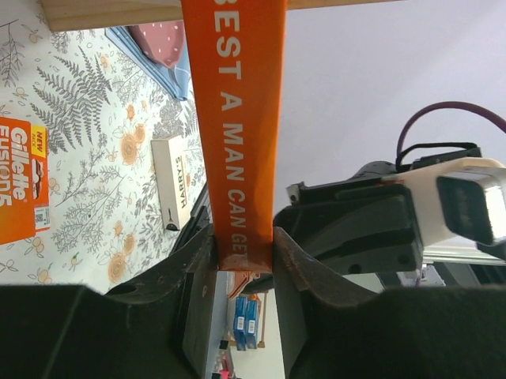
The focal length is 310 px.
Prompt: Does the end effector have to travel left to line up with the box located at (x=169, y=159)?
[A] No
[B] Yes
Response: B

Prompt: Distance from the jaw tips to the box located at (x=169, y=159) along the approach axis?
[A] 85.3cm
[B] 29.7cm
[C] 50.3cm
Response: B

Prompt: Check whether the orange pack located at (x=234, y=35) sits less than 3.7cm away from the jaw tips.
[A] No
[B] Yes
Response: A

